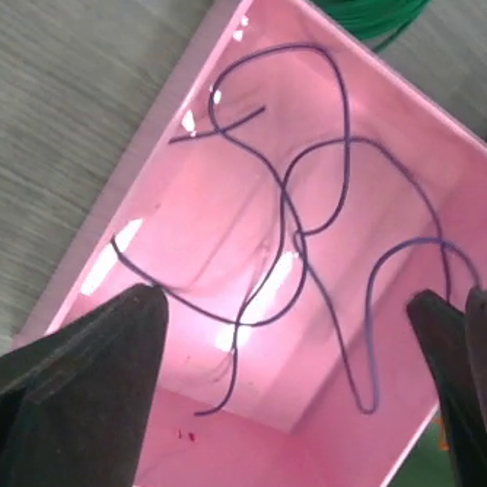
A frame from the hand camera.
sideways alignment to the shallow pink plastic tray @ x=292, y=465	13 mm left.
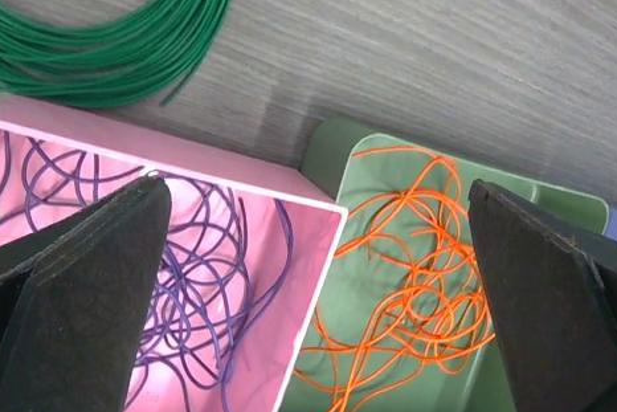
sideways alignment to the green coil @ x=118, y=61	96 mm left.
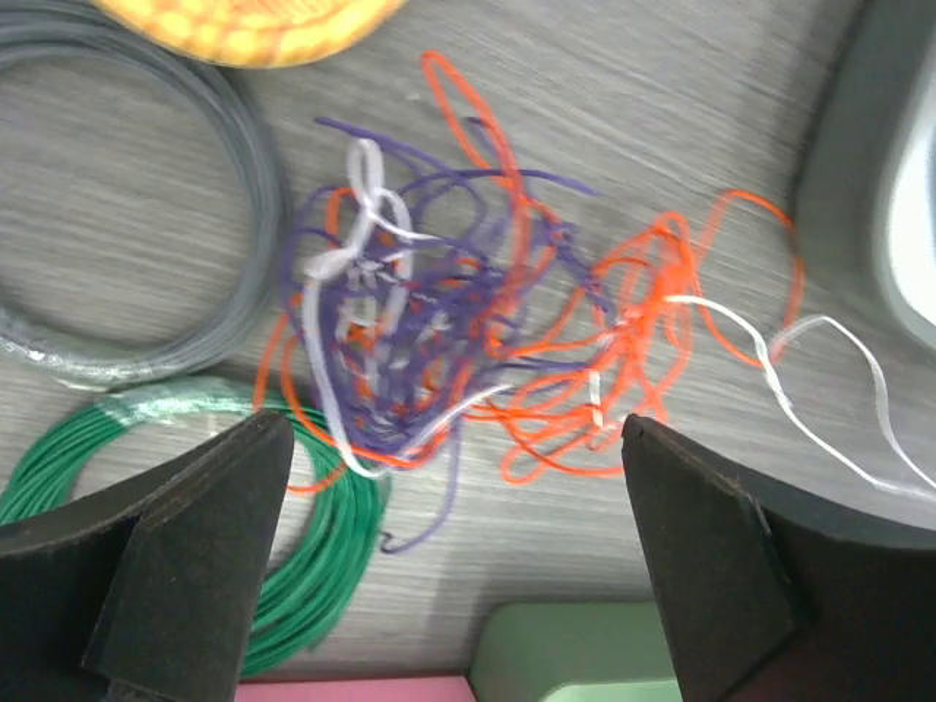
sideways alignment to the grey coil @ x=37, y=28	122 mm left.
